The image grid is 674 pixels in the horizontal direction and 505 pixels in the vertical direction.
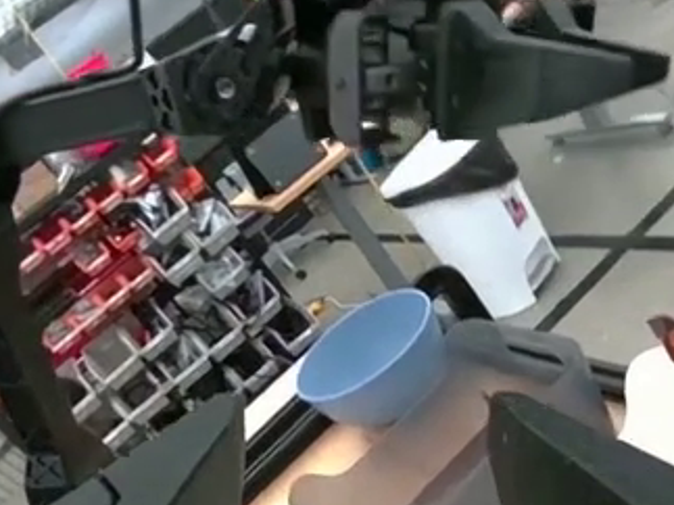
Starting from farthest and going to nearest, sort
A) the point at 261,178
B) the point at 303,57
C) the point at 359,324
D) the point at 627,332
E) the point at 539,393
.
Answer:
the point at 261,178 > the point at 627,332 > the point at 359,324 > the point at 539,393 > the point at 303,57

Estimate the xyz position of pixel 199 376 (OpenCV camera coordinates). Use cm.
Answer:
(-46.3, 41.7, 221.4)

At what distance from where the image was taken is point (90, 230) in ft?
6.995

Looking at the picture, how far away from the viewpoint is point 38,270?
82.50 inches

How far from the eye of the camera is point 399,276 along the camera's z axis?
2805 mm

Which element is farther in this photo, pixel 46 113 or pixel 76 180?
pixel 76 180

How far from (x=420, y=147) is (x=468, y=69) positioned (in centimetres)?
208.9

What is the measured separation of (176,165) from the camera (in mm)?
2213

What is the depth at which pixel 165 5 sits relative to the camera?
435.5cm

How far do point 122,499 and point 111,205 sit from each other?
7.158 ft

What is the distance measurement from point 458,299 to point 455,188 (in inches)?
57.17

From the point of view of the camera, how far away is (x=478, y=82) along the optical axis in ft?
1.015

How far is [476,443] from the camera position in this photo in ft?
1.709

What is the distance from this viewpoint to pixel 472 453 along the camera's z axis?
0.514 metres

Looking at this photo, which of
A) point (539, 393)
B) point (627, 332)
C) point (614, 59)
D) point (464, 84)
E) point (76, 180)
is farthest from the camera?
point (76, 180)

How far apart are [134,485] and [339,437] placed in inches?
23.76

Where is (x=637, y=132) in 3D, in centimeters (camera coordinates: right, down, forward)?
(124.9, -49.5, 292.2)

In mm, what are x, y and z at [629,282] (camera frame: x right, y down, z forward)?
(885, 96, 2095)

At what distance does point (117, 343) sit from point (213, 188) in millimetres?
607

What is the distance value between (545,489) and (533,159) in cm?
347.9

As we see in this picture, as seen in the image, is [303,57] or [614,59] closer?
[614,59]

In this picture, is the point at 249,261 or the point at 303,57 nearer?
the point at 303,57

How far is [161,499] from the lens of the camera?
0.066 metres
